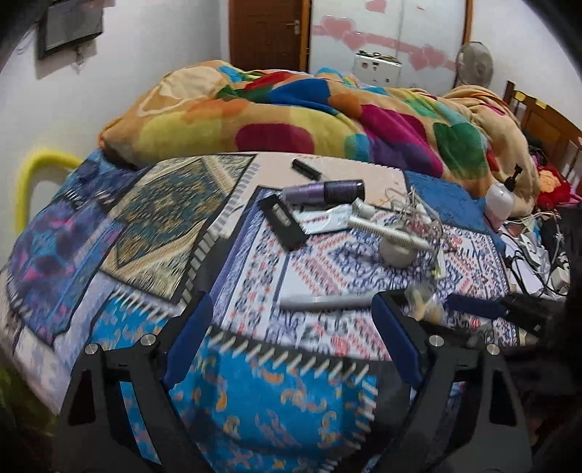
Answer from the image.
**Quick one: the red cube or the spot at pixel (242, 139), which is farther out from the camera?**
This photo doesn't show any red cube.

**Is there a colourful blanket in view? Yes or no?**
yes

